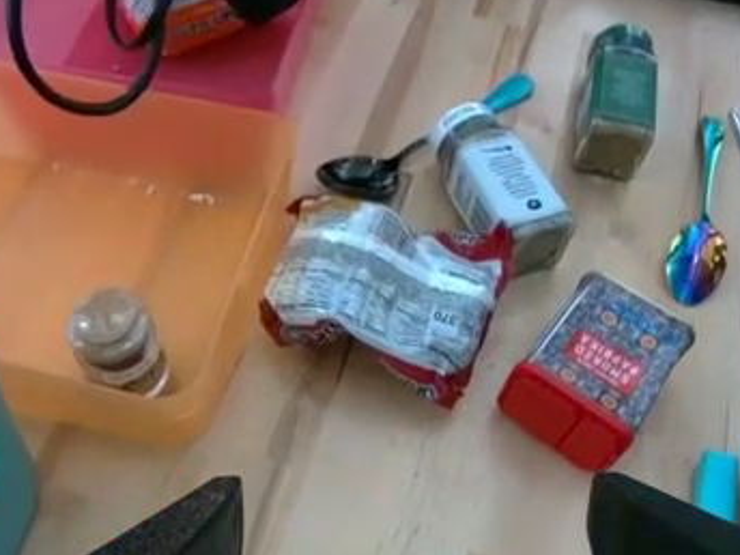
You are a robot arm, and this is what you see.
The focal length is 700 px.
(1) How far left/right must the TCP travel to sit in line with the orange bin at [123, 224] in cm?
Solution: left: 15.3
